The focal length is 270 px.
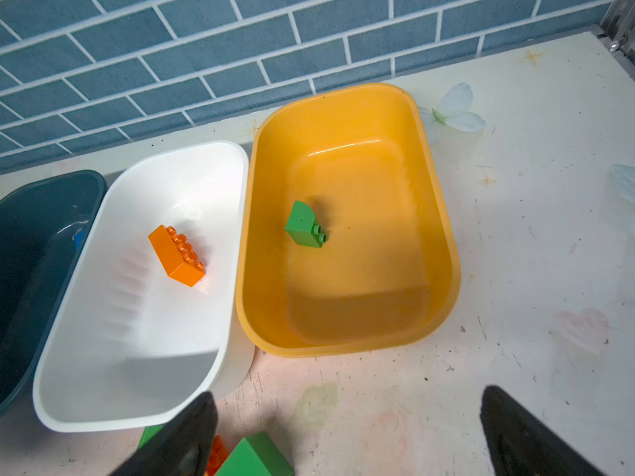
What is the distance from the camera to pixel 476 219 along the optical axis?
249 millimetres

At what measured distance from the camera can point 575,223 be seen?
222mm

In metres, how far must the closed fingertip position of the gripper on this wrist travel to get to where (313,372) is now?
0.15

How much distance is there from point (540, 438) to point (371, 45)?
0.43 m

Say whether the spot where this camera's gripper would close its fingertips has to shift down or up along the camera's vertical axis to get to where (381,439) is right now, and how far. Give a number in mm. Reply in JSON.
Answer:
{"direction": "down", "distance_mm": 90}

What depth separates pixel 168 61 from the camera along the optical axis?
405mm

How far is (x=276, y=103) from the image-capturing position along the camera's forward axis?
1.428 feet

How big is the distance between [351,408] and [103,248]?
27.7 cm

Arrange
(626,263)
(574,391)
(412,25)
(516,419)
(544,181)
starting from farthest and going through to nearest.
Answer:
(412,25), (544,181), (626,263), (574,391), (516,419)

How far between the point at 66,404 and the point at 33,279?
8.76 inches

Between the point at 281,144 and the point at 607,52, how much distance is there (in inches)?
15.93

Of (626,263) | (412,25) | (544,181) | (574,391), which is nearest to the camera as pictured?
(574,391)

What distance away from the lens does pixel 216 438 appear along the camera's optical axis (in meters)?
0.23

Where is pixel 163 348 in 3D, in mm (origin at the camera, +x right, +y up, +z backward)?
(-149, -103, -279)

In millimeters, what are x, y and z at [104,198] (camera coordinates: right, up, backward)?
(-219, 38, -307)

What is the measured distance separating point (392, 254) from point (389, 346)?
10.6cm

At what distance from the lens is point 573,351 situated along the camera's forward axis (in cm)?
18.2

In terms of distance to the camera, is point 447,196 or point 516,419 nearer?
point 516,419

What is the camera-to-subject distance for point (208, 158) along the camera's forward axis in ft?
1.05

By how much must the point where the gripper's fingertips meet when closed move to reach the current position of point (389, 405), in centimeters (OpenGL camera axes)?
(4.9, -7.0, -11.1)

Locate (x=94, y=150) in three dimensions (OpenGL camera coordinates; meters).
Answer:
(-0.390, 0.143, -0.527)

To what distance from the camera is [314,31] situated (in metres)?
0.36

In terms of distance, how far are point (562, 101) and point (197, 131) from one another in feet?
1.59

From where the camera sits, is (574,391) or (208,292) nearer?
(574,391)

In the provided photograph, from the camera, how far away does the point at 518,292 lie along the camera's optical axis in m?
0.21

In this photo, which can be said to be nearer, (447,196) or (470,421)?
(470,421)

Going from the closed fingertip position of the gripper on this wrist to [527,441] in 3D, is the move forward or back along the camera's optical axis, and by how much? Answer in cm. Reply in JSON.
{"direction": "back", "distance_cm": 2.9}
